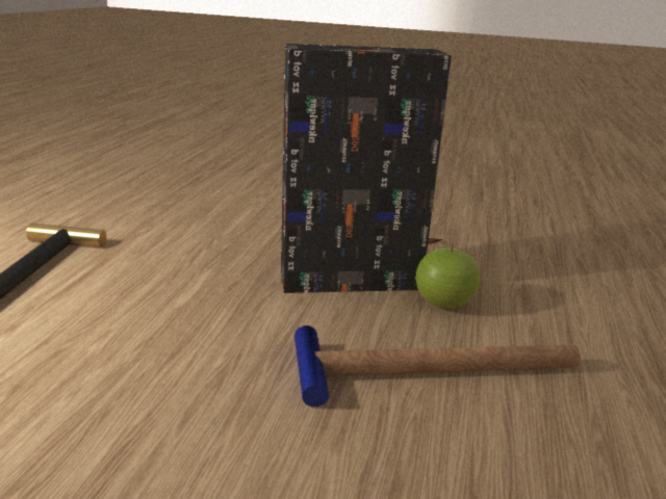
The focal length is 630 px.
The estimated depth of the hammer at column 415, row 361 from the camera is 66.3 cm.
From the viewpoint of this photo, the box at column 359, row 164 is 76.8 cm away.
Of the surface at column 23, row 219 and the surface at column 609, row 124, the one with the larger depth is the surface at column 609, row 124.
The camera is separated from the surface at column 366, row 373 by 66.5 cm.
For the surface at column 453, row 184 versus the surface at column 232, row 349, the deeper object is the surface at column 453, row 184.
